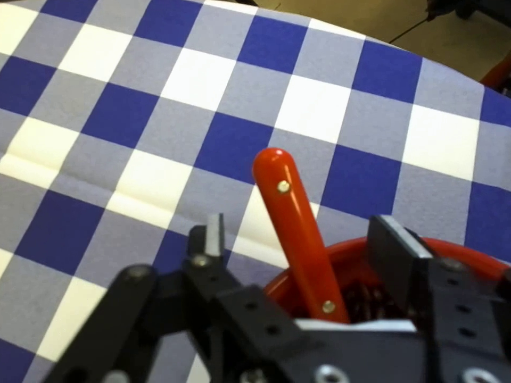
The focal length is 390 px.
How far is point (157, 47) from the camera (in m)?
0.287
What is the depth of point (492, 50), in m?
1.175
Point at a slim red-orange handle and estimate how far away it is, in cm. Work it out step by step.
Pixel: (274, 169)
Edges: (281, 245), (319, 231)
Size in pixels = √((319 - 281)² + (245 - 231)²) = 40 px
Physical size ≈ 1.6 cm
Depth = focal length · physical size / size in pixels = 390 · 1.6 / 40 = 15.6 cm
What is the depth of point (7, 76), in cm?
28.6
